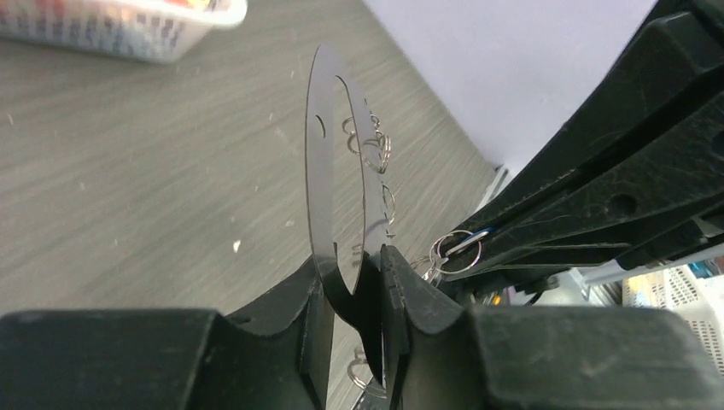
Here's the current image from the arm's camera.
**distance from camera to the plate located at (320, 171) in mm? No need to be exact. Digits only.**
125

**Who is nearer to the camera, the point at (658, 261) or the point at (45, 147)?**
point at (658, 261)

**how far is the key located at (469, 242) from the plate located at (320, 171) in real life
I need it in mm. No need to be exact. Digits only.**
75

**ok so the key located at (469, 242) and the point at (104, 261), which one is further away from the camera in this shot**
point at (104, 261)

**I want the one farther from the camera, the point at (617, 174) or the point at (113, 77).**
point at (113, 77)

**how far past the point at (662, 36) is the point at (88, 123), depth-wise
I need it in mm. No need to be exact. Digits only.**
211

